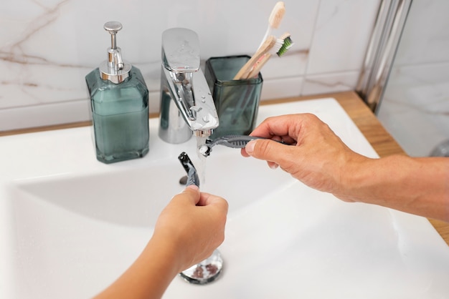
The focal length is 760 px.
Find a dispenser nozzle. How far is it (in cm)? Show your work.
Pixel: (114, 57)
Edges: (112, 21), (115, 83)
Size in pixels = sqrt((115 - 112)^2 + (83 - 21)^2) = 62 px
Actual size ≈ 7.6 cm
Depth = focal length * actual size / size in pixels = 760 * 7.6 / 62 = 93.2 cm
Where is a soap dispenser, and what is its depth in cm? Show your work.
Pixel: (118, 106)
Edges: (111, 21), (123, 160)
Size in pixels = sqrt((123 - 111)^2 + (160 - 21)^2) = 140 px
Actual size ≈ 17.4 cm
Depth = focal length * actual size / size in pixels = 760 * 17.4 / 140 = 94.5 cm
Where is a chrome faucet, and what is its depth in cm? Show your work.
Pixel: (183, 89)
Edges: (178, 28), (188, 139)
Size in pixels = sqrt((188 - 178)^2 + (139 - 28)^2) = 111 px
Actual size ≈ 13.5 cm
Depth = focal length * actual size / size in pixels = 760 * 13.5 / 111 = 92.4 cm
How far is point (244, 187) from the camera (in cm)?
107.3
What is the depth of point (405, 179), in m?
0.857
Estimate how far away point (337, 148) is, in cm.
90.0
